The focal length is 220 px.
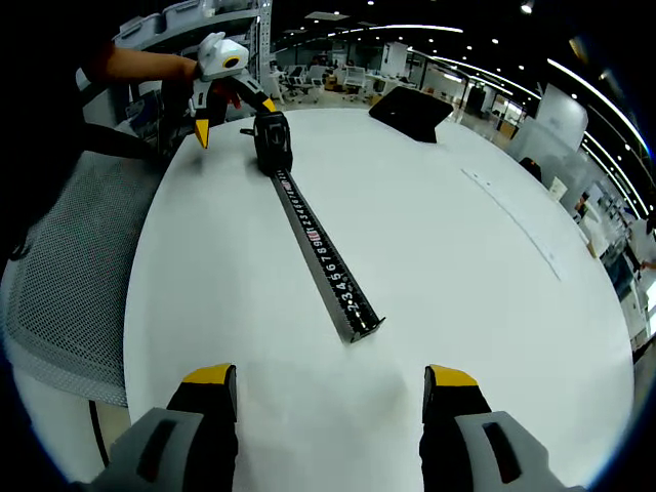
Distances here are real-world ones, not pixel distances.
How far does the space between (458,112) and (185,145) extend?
578.0cm

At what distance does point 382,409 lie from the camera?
127 mm

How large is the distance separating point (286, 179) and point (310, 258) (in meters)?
0.125

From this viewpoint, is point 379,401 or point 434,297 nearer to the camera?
point 379,401

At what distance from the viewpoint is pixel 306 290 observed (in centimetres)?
18.1

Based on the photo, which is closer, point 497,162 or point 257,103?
point 257,103

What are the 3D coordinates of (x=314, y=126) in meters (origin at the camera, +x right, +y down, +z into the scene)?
(-0.036, -0.305, 0.426)

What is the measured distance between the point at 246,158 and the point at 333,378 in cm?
34.3

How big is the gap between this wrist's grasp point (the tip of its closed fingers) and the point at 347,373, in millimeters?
28

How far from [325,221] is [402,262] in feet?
0.301

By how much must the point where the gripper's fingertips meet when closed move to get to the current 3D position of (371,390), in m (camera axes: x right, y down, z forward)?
(0.026, 0.032, 0.011)

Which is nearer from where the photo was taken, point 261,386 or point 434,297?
point 261,386

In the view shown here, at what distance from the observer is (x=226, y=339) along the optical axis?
5.85 inches

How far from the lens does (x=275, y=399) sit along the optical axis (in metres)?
0.127

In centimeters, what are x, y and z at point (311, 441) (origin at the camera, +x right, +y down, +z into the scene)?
(-1.3, 12.3, 11.0)

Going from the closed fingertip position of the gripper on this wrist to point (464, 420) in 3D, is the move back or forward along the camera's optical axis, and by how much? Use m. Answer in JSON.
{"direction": "back", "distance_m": 0.075}

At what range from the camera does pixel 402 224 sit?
241mm

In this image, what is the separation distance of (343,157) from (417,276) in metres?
0.237

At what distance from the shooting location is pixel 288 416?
12.0cm

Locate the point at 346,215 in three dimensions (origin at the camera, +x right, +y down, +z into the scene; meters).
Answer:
(0.019, -0.051, 0.242)

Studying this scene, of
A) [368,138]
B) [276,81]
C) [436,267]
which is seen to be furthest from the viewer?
[276,81]

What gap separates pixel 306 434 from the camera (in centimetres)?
11.4

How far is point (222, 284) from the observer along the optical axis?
0.177 meters

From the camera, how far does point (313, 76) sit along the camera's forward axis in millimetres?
3055

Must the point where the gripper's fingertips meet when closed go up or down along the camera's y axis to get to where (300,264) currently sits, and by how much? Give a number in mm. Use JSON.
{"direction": "up", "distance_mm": 58}

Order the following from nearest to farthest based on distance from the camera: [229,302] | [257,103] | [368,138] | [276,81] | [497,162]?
[229,302]
[257,103]
[368,138]
[497,162]
[276,81]

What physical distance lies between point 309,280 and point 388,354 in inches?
3.58
